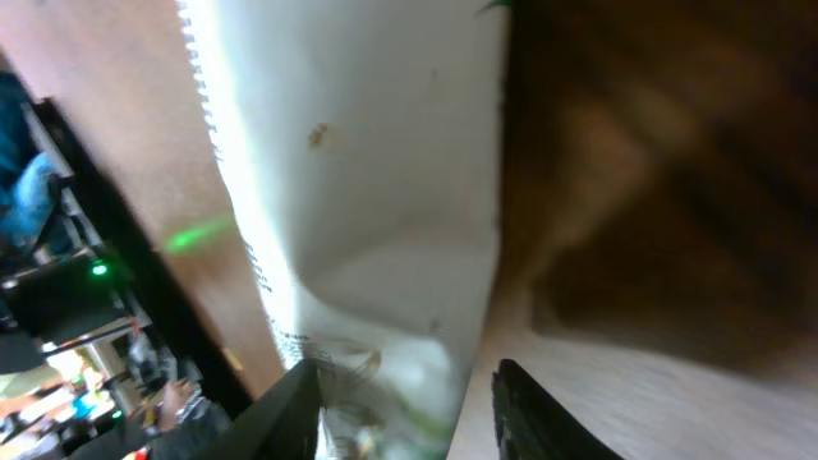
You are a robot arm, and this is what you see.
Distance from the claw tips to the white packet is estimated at two centimetres.
